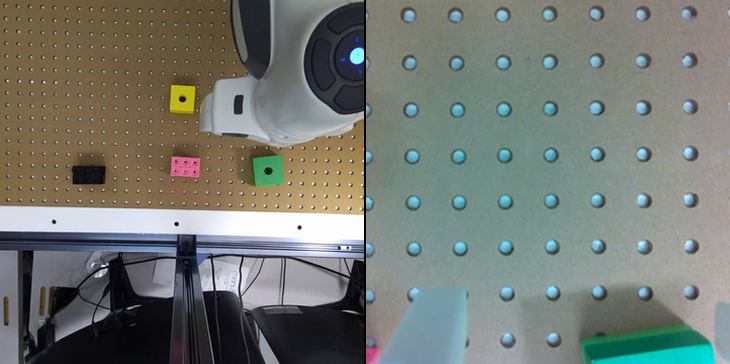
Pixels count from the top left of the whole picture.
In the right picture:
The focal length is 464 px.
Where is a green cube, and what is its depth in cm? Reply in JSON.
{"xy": [645, 346], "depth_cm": 23.6}
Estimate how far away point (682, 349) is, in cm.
22.8
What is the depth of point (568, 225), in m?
0.256
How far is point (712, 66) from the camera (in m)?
0.255
